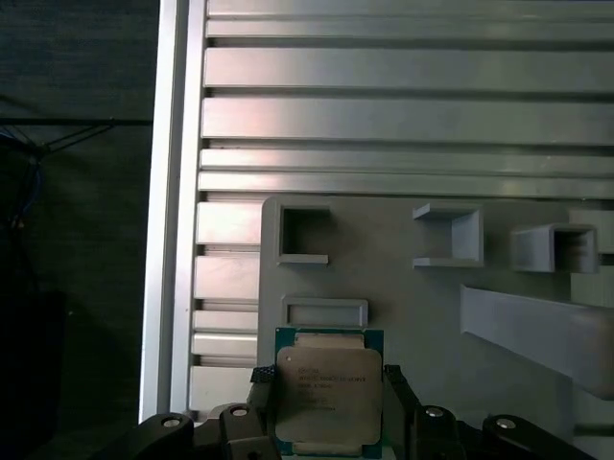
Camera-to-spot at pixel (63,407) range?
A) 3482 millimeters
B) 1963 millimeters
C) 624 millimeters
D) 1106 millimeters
D) 1106 millimeters
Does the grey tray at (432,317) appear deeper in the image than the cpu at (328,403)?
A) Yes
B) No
A) Yes
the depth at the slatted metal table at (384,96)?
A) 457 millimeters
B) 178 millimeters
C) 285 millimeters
C) 285 millimeters
